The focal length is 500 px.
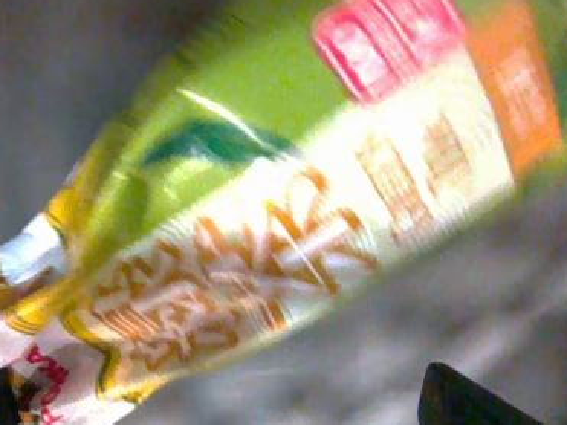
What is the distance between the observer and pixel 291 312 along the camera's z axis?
88mm

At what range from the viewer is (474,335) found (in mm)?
145

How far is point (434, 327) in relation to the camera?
142 mm

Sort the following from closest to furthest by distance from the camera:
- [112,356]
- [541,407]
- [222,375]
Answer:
[112,356]
[222,375]
[541,407]

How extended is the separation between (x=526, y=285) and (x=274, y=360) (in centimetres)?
7.2

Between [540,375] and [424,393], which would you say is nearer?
[424,393]

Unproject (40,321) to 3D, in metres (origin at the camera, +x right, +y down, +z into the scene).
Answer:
(-0.044, 0.020, 0.084)

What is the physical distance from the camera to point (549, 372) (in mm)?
153

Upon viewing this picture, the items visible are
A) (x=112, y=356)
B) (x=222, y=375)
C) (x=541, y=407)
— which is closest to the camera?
(x=112, y=356)

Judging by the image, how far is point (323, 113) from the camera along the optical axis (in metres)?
0.077

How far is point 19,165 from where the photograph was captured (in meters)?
0.106

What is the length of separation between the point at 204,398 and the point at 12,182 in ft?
0.246

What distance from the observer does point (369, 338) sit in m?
0.138

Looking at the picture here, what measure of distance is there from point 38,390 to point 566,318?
14.0 cm

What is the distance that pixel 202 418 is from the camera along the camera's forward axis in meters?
0.135

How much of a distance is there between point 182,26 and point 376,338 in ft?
0.308

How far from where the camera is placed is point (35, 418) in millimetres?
89

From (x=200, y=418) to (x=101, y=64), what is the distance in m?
0.096

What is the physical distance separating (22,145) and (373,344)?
0.338 feet

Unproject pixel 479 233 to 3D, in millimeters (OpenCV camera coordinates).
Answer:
(50, 5, 136)

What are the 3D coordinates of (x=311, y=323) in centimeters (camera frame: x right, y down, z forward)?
(0.7, 2.9, 13.3)

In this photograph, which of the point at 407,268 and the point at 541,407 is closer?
the point at 407,268

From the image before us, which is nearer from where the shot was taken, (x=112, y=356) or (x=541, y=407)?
(x=112, y=356)
